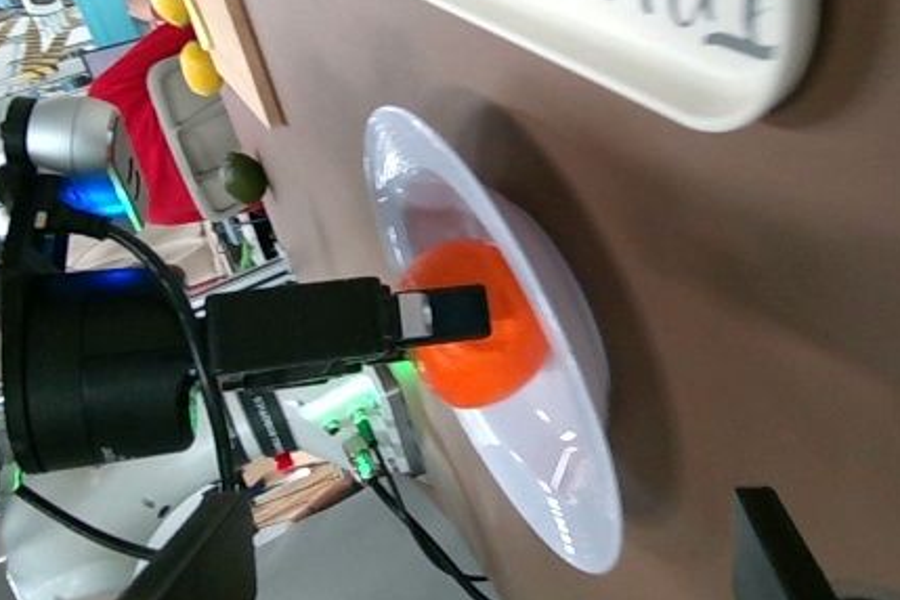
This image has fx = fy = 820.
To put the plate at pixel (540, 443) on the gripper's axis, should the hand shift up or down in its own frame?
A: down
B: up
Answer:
A
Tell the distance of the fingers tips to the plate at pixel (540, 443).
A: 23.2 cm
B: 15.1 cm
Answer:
A
